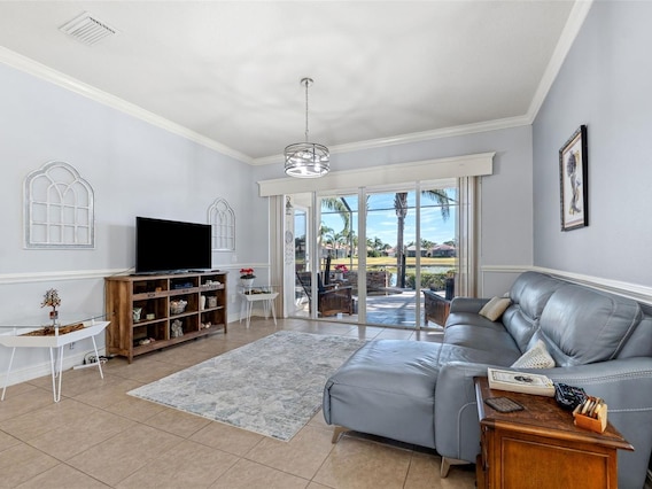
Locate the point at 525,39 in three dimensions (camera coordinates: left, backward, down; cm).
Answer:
(-168, -262, -173)

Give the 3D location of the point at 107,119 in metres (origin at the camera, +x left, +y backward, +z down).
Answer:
(2.53, -3.67, -1.44)

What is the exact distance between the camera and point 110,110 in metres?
3.71

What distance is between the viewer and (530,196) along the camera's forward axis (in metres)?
4.12

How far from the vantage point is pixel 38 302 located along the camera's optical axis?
3.09 m

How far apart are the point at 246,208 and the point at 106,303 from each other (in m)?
2.81

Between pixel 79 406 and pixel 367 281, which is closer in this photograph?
pixel 79 406

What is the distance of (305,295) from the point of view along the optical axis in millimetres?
5839

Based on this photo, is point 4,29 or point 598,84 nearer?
point 598,84

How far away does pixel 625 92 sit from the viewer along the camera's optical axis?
1.73 metres

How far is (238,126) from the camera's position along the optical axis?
4497 mm

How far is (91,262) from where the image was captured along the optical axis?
352 cm

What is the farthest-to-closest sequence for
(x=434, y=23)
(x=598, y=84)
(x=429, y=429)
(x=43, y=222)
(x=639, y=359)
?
(x=43, y=222), (x=434, y=23), (x=598, y=84), (x=429, y=429), (x=639, y=359)

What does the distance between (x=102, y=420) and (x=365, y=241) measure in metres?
3.93

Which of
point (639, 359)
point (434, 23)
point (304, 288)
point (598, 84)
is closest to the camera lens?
point (639, 359)

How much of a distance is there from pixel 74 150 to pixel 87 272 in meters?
1.30

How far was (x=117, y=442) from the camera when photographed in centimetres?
201

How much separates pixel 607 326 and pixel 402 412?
43.5 inches

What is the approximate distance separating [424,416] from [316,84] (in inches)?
124

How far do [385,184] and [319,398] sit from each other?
3.42 metres

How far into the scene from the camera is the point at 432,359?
2137 millimetres

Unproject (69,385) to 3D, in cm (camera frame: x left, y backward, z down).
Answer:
(232, -289, 128)

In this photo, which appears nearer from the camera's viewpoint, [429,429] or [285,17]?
[429,429]
